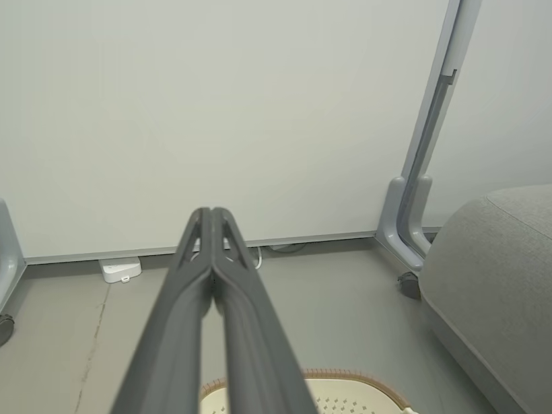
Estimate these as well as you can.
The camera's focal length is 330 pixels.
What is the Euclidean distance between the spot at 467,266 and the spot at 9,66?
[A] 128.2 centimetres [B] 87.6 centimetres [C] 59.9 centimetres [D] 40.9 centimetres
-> B
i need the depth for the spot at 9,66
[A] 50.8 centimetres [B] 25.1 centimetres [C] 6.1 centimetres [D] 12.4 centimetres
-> A
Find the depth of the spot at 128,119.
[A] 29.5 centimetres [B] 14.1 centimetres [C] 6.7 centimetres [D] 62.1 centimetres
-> D
